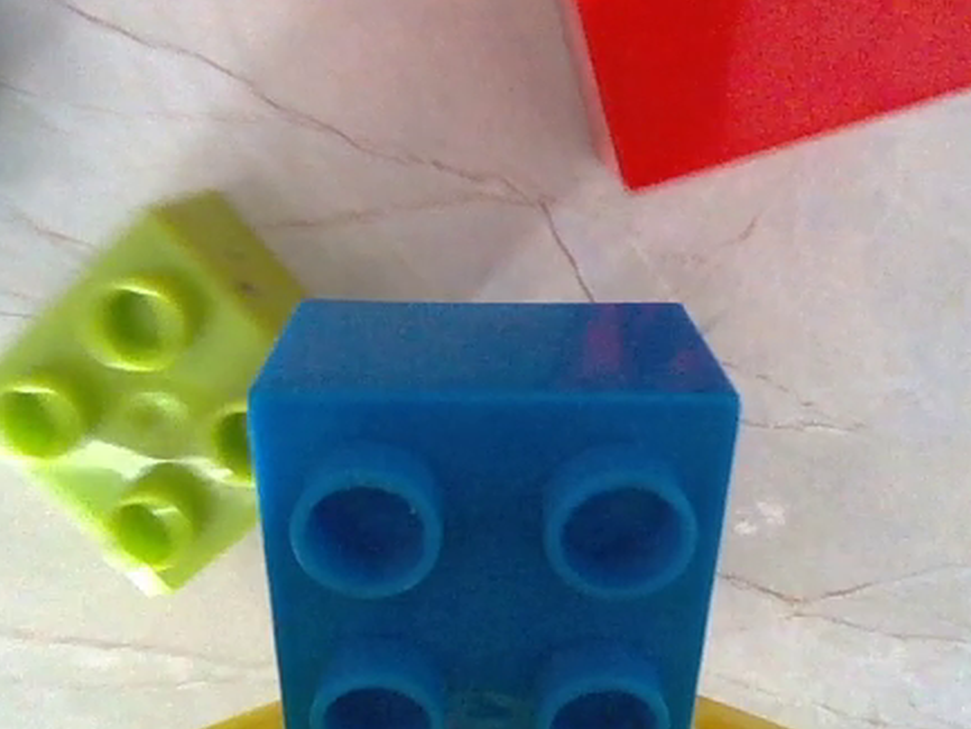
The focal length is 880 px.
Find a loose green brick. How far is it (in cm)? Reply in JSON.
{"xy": [133, 411], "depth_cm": 9.2}
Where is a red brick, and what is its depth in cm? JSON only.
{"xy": [783, 10], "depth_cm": 6.5}
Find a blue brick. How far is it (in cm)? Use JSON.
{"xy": [494, 546], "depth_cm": 6.2}
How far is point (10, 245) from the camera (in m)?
0.11
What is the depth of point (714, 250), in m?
0.10
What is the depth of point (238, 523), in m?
0.10
